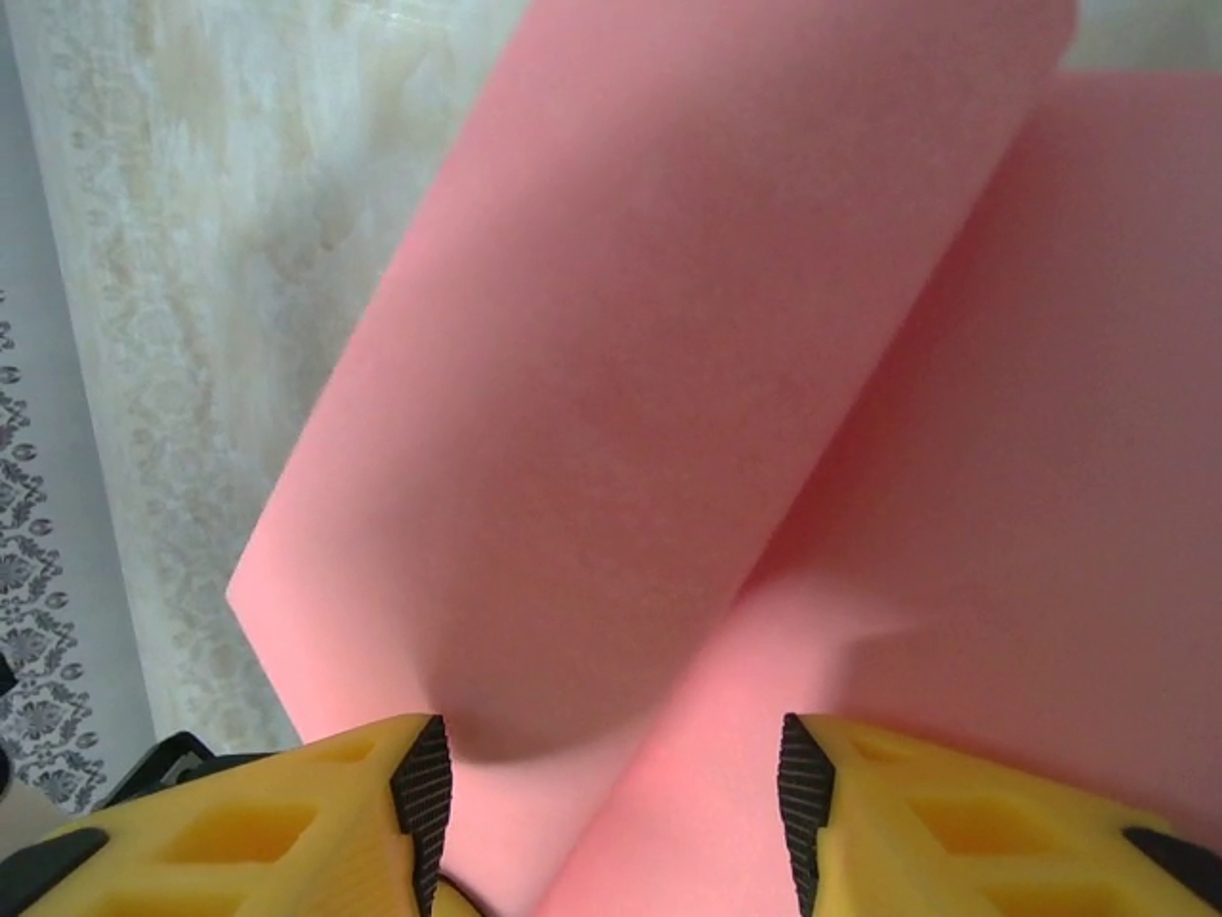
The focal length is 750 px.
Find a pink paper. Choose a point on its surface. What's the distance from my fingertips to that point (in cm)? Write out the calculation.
Where the fingertips would meet: at (616, 750), depth ≈ 9.3 cm
Pink paper: at (690, 218), depth ≈ 7.1 cm
Forward = object depth − fingertip depth = 7.1 − 9.3 = -2.2 cm
Right of the fingertips ≈ 0.7 cm
Down from the fingertips ≈ -5.9 cm
Straight-line distance = √(forward² + right² + down²) = √((-2.2)² + 0.7² + (-5.9)²) = 6.3 cm
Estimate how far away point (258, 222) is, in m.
0.222
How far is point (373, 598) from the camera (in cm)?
9.9
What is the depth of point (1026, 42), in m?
0.060
